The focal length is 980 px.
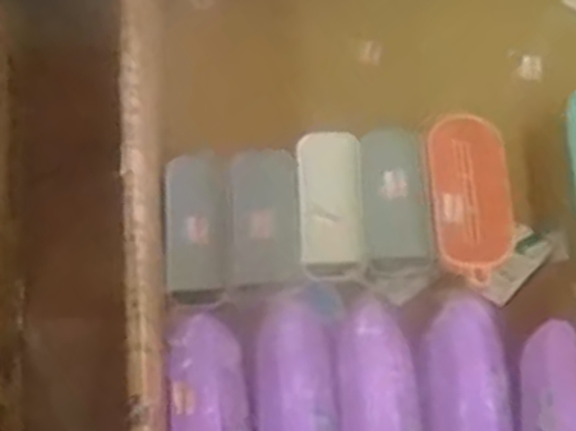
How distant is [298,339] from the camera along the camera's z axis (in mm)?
702

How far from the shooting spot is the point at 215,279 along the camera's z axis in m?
0.74

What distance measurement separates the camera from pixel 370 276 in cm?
73.0

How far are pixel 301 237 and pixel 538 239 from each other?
0.18m

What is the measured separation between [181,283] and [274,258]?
0.07 meters

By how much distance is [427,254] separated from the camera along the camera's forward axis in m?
0.73

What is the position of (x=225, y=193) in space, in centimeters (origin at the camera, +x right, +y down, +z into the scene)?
(-4.8, -1.7, 75.3)

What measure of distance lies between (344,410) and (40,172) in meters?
0.29

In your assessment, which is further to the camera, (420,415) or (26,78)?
(26,78)

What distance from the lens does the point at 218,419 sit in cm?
67.6

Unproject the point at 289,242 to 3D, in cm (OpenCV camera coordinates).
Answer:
(0.1, 2.0, 74.8)

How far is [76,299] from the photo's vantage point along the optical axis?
2.478 feet

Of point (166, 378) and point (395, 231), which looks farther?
point (395, 231)

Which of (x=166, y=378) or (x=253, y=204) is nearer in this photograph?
(x=166, y=378)

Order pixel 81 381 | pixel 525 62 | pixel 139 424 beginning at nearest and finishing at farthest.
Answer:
1. pixel 139 424
2. pixel 81 381
3. pixel 525 62

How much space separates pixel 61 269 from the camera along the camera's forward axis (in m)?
0.76

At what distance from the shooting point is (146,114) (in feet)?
2.27

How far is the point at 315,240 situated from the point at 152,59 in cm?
18.1

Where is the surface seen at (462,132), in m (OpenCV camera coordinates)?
(0.133, -0.063, 0.749)

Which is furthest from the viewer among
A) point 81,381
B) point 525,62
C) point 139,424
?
point 525,62

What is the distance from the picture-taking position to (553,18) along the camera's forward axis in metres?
0.85

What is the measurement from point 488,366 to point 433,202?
0.13 meters

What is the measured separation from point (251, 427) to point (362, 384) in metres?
0.09
